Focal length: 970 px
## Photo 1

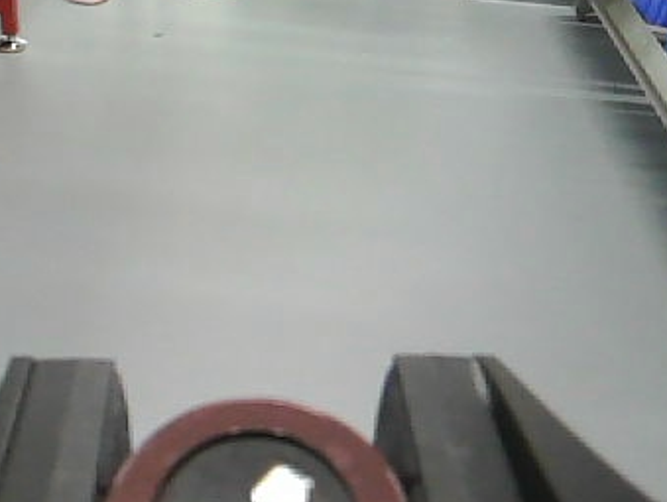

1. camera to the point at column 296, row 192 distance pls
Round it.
2.1m
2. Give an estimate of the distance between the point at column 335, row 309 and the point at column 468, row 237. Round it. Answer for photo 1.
0.4m
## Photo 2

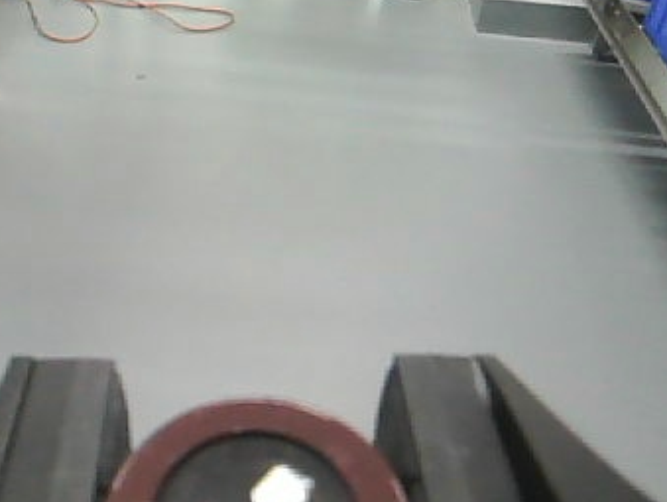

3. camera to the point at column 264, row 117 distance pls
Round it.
2.3m
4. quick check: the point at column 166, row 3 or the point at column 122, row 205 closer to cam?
the point at column 122, row 205
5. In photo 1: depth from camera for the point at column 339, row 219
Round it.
2.0m
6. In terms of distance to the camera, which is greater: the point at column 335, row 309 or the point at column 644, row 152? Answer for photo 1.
the point at column 644, row 152
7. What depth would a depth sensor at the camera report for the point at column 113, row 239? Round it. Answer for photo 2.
1.9m
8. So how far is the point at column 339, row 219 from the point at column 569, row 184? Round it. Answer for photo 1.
0.6m
